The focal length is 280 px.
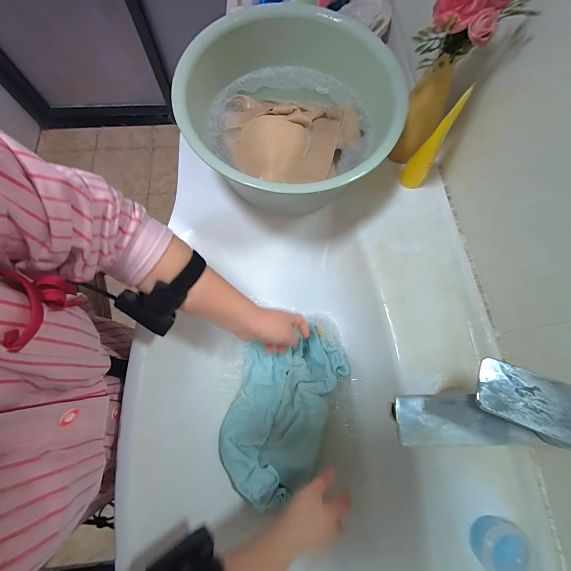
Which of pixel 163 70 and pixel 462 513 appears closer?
pixel 462 513

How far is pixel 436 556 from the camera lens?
0.35m

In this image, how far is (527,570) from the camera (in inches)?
12.09

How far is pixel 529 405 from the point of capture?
21.3 cm

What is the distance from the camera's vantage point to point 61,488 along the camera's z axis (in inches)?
8.52

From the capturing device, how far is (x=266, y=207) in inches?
18.57

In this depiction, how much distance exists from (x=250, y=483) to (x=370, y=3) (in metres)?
0.92

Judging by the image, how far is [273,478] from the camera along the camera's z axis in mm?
449

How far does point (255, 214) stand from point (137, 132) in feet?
5.36

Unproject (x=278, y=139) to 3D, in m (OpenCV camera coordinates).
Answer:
(-0.011, -0.221, 0.429)

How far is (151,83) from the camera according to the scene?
5.054ft

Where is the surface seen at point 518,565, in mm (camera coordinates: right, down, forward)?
(254, 306, 310)

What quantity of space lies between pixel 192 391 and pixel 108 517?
1.501ft

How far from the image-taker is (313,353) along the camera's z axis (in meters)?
0.51

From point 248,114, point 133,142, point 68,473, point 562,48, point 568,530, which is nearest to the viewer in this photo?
point 68,473

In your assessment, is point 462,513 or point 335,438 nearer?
point 462,513

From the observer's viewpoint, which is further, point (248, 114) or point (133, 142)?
point (133, 142)

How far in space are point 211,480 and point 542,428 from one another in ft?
1.34

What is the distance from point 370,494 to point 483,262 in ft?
1.21

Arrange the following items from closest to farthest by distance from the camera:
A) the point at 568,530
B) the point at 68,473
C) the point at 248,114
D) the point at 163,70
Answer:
1. the point at 68,473
2. the point at 568,530
3. the point at 248,114
4. the point at 163,70

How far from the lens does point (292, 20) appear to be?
426mm

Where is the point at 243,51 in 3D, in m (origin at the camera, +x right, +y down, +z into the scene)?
(-0.066, -0.367, 0.446)

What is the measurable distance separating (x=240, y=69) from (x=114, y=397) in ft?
1.76
